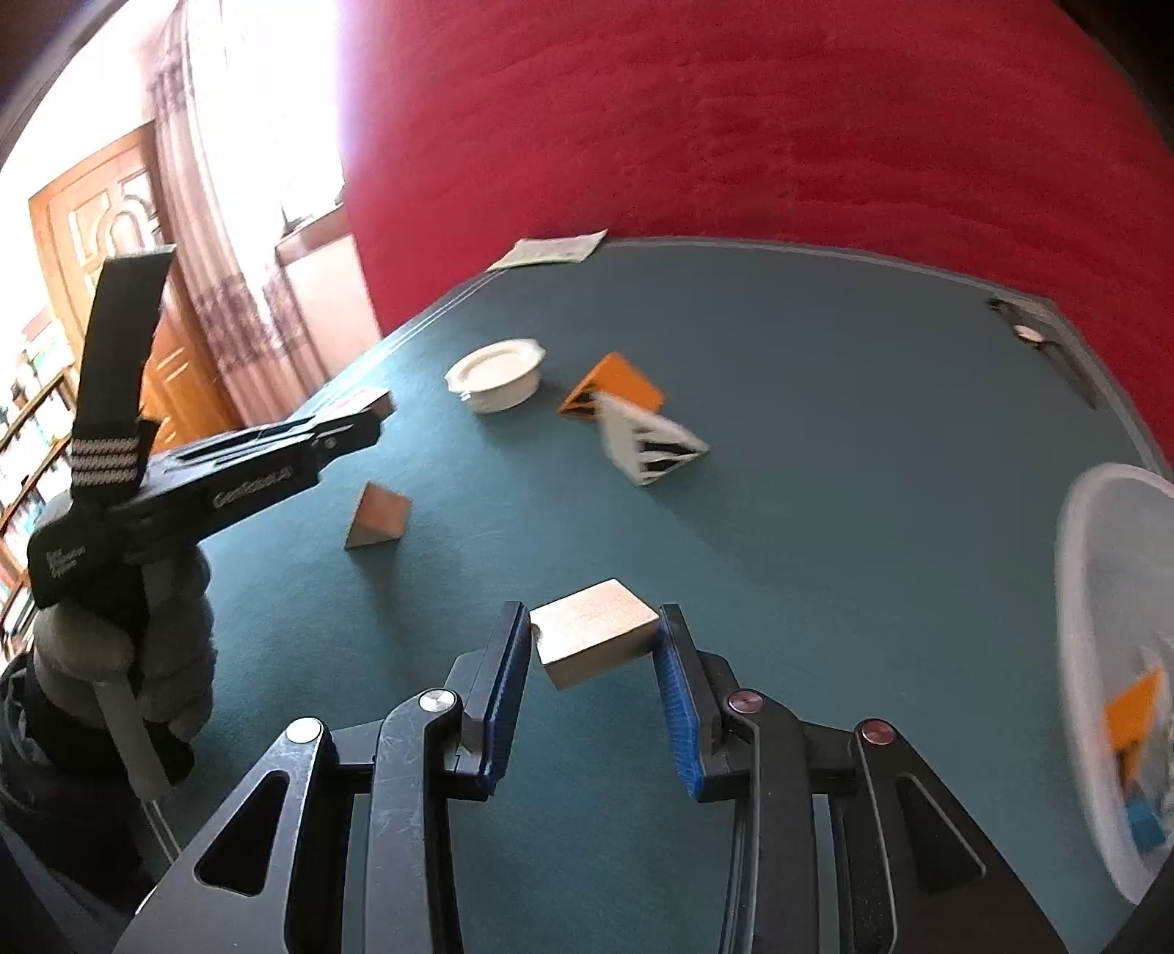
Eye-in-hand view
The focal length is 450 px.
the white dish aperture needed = 2.4 in
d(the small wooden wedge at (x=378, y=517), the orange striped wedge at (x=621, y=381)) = 5.9 in
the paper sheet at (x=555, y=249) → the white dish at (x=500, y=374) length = 14.2 in
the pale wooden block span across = 1.2 in
